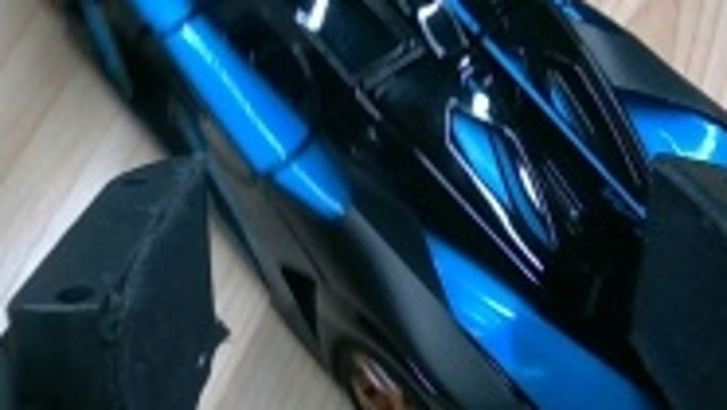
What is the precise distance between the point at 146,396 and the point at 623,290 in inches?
2.26

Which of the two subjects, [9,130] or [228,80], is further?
[9,130]

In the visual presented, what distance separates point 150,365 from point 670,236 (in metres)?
0.056

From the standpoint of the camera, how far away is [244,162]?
4.27 inches

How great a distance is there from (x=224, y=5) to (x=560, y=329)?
6.0 centimetres

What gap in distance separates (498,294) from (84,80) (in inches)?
3.06

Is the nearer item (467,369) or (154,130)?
(467,369)

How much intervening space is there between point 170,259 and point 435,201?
0.035m

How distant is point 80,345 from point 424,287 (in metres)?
0.045

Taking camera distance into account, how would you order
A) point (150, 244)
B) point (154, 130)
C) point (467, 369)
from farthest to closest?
1. point (154, 130)
2. point (467, 369)
3. point (150, 244)

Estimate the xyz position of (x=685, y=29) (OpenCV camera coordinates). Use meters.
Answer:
(0.065, -0.035, 0.172)

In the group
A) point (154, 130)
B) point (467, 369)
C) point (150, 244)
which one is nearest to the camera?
point (150, 244)

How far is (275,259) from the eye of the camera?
0.114 m

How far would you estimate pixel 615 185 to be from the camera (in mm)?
106

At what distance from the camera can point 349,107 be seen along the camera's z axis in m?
0.108

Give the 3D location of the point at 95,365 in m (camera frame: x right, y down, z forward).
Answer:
(-0.022, 0.013, 0.070)

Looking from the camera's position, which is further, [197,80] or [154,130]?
[154,130]

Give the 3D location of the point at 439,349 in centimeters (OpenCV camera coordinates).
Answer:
(0.9, 1.7, 10.0)

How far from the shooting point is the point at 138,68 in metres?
0.121

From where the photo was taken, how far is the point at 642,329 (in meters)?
0.097

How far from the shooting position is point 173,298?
0.277ft

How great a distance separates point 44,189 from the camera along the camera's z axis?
0.128 m

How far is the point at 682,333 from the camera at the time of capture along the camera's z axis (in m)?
0.090
